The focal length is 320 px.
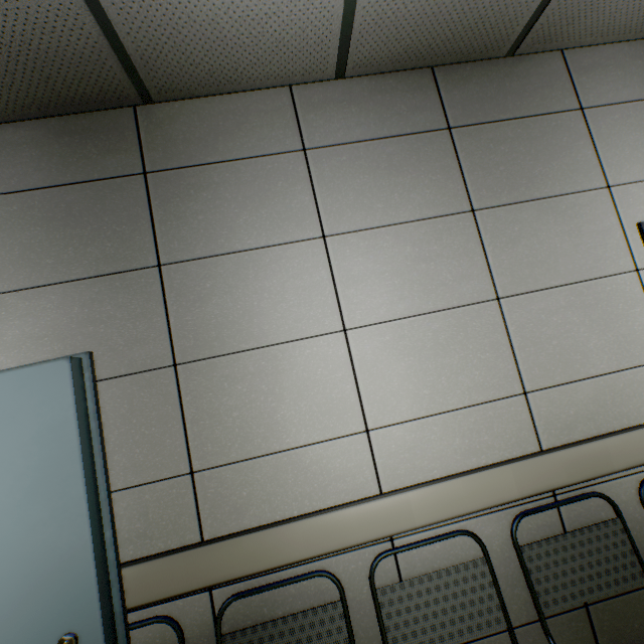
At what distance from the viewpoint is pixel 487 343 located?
63.8 inches

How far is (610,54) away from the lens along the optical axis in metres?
1.92

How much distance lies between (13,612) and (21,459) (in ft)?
1.72

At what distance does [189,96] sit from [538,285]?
206 centimetres

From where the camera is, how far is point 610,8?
1682mm

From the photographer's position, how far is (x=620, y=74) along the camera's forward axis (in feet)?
6.26

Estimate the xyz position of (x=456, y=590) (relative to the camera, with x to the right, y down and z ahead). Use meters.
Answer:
(0.57, 1.14, 1.37)

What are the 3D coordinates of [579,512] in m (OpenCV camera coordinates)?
(1.23, 0.91, 1.54)

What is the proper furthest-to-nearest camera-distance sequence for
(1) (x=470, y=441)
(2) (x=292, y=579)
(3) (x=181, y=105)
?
(3) (x=181, y=105), (1) (x=470, y=441), (2) (x=292, y=579)

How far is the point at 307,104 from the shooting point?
1.73 m

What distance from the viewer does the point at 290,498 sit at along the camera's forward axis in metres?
1.45

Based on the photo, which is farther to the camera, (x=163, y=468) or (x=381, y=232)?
(x=381, y=232)

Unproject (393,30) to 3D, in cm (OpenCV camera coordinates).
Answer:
(35, -140, 155)

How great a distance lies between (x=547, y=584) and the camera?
54.8 inches

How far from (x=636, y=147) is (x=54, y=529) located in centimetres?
336

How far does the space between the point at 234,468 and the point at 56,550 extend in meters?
0.66

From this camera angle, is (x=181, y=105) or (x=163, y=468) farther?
(x=181, y=105)

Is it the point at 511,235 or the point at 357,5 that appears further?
the point at 511,235

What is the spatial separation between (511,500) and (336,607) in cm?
90

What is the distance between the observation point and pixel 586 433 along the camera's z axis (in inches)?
62.8

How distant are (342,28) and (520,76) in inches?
43.7

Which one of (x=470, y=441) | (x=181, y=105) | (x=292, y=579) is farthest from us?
(x=181, y=105)

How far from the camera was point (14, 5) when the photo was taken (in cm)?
115
